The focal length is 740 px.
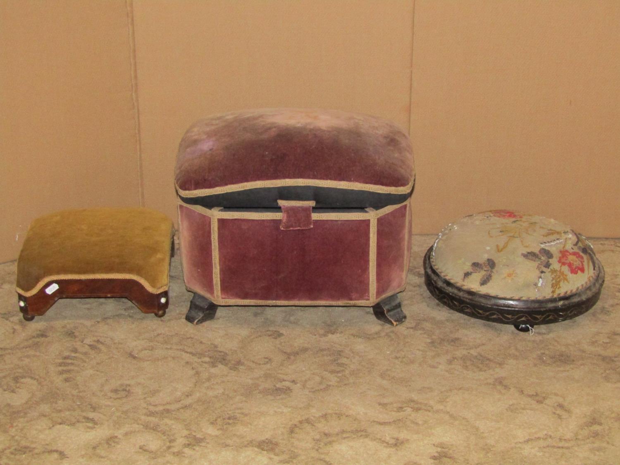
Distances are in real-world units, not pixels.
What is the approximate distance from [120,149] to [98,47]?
0.38 metres

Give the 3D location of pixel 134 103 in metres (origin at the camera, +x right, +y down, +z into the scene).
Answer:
(-0.65, -0.48, 2.74)

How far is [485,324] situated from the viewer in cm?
229

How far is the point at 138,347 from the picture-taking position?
2.15m

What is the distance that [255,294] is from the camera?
7.23ft

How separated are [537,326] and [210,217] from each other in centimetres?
106

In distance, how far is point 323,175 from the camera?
6.75ft

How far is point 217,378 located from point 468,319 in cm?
83

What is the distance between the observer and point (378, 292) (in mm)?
2230

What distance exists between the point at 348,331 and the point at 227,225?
0.49 m

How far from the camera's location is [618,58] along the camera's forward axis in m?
2.67

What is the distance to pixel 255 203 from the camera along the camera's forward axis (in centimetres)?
211

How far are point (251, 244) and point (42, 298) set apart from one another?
0.66 m

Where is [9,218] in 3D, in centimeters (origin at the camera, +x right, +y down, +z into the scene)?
(-106, -5, 259)

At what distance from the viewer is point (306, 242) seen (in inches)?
84.3

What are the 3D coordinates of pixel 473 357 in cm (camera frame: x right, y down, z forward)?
(47, 36, 210)

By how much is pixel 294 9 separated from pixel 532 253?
3.92ft

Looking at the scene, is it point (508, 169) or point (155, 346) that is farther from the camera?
point (508, 169)

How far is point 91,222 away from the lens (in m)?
2.39

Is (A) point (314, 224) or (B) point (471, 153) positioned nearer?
(A) point (314, 224)
